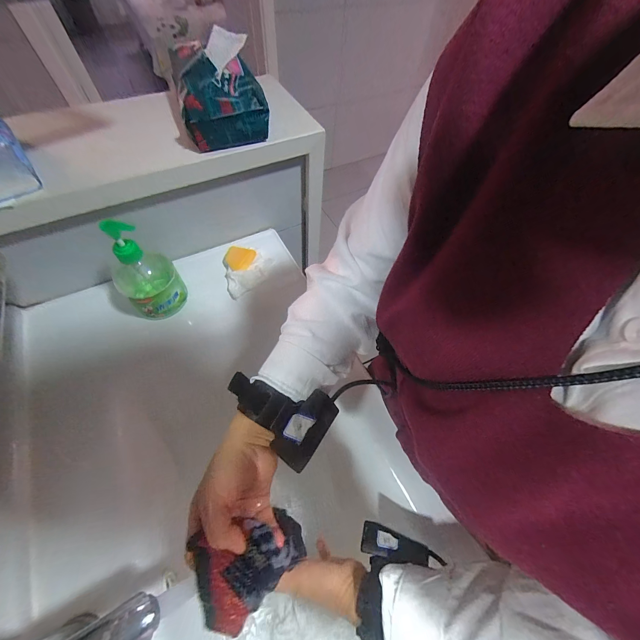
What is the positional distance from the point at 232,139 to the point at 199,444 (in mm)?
464

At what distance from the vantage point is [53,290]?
464 millimetres

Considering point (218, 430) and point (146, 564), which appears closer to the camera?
point (146, 564)

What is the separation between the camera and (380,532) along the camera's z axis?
0.314m

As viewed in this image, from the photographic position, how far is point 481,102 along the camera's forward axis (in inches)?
5.86

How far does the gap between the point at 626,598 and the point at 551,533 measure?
0.033m

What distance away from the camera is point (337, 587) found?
0.929ft

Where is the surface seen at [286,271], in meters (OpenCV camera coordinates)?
(-0.063, -0.090, 0.527)

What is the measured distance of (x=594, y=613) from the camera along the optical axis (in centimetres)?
15.3

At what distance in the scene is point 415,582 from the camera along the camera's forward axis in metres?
0.260

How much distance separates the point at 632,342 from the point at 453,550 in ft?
1.037

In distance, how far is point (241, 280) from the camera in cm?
50.4

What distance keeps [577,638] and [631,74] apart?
12.01 inches

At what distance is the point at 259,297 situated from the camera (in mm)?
505

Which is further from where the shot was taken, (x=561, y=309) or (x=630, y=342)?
(x=561, y=309)

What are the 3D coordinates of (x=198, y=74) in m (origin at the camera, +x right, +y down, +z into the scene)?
(-0.174, -0.350, 0.405)

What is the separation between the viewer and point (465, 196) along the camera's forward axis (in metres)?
0.169

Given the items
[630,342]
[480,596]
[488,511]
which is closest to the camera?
[630,342]

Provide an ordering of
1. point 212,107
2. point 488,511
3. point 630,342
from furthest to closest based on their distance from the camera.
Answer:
point 212,107, point 488,511, point 630,342

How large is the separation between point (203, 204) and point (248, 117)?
15.3 cm

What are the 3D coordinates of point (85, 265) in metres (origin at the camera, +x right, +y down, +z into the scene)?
(-0.385, -0.089, 0.466)

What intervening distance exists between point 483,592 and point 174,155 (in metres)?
0.602
